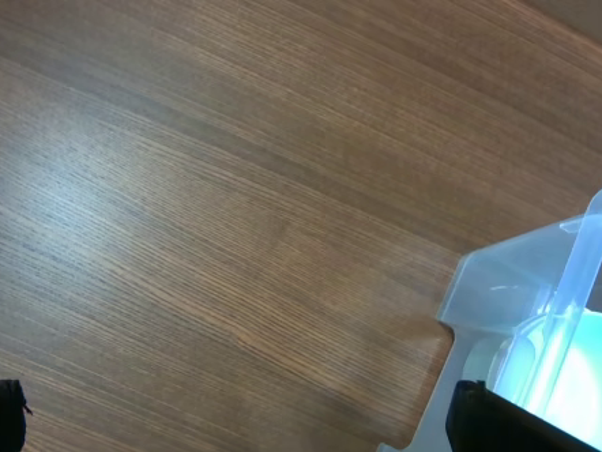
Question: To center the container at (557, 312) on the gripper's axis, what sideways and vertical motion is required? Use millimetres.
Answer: 156 right; 51 down

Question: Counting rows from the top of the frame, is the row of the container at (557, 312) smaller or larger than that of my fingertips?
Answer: smaller

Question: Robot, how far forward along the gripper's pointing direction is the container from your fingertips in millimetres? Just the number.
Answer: 107

